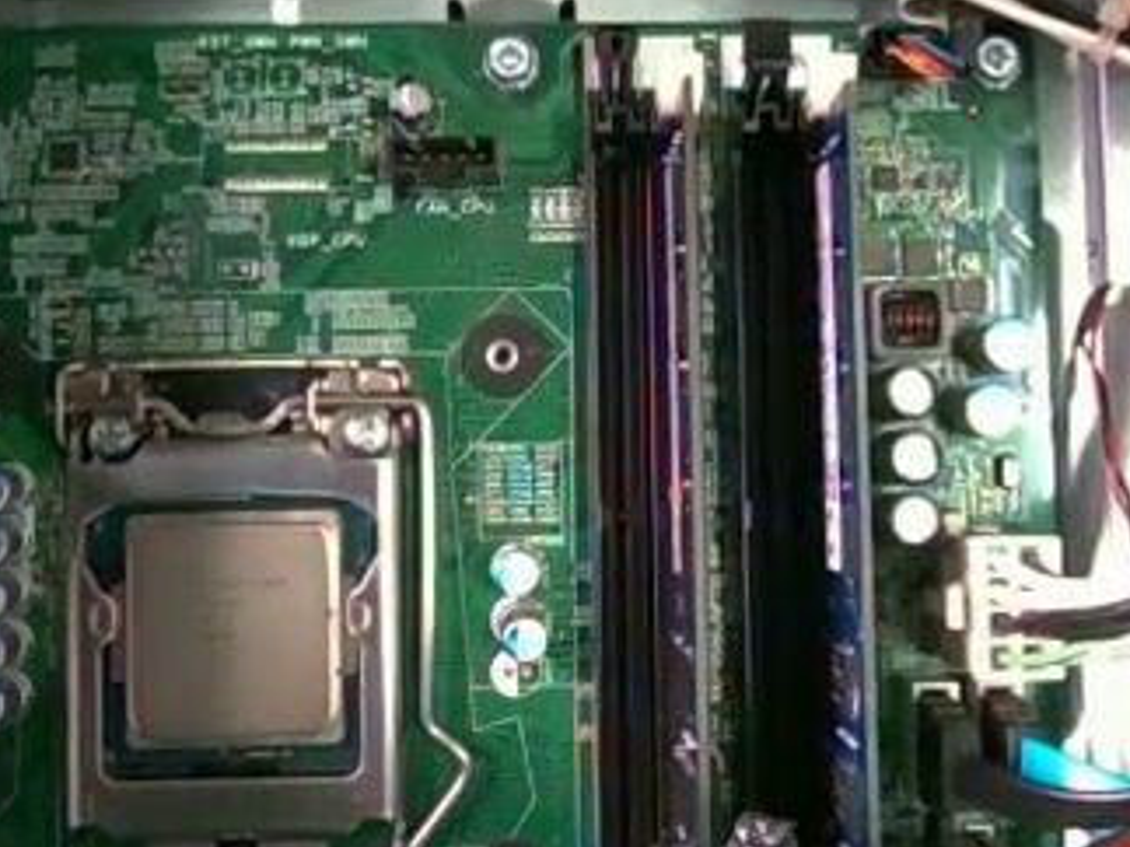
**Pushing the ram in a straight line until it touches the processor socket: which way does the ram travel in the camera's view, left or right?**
left

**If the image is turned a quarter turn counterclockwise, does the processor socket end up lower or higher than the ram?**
lower

